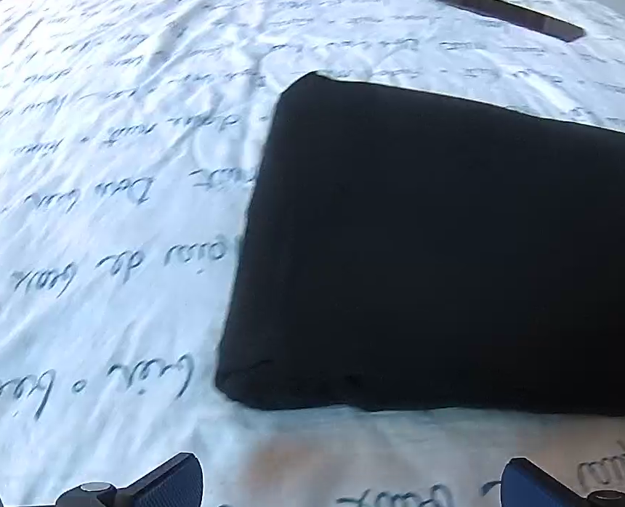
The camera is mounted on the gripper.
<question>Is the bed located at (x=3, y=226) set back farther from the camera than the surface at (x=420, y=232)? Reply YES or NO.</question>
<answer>YES</answer>
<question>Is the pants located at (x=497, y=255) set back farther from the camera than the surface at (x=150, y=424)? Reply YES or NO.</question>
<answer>YES</answer>
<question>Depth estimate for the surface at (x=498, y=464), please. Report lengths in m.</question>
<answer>Looks like 0.164 meters.</answer>
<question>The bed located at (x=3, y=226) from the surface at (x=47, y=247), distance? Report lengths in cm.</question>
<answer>It comes to 4.2 centimeters.</answer>
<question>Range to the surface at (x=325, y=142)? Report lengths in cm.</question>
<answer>I'd estimate 28.3 centimeters.</answer>
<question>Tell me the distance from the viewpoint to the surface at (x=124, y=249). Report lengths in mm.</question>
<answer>253 millimeters.</answer>
